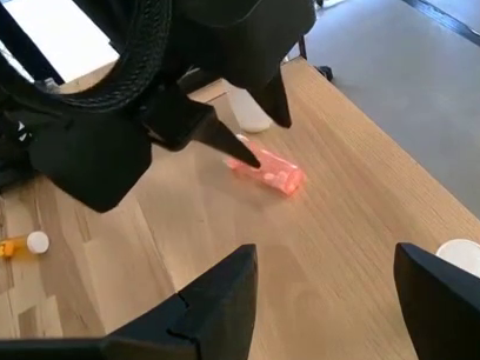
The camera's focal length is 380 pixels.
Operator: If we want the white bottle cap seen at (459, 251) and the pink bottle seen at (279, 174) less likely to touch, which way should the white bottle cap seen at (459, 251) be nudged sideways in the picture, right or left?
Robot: right
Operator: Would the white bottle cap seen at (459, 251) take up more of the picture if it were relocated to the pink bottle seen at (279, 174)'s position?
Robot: no
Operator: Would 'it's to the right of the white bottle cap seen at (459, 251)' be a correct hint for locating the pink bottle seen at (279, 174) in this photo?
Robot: no
